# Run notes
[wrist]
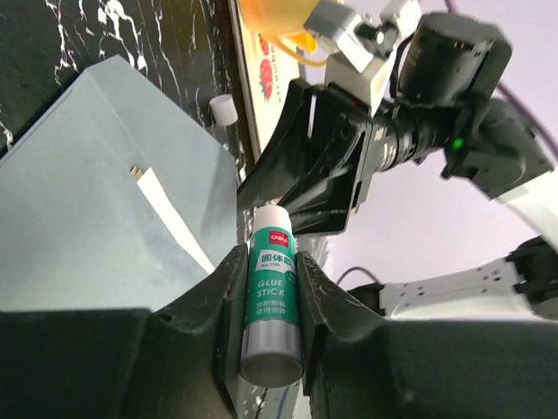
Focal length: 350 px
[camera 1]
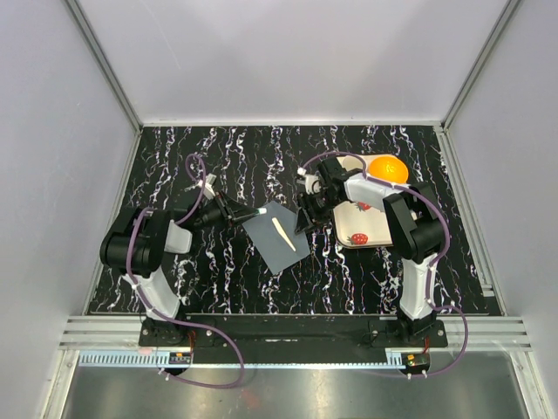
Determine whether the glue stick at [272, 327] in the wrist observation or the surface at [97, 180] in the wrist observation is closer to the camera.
glue stick at [272, 327] in the wrist observation
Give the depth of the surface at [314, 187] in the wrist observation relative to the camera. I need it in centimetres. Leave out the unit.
25.8
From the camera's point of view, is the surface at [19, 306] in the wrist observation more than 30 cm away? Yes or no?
No.
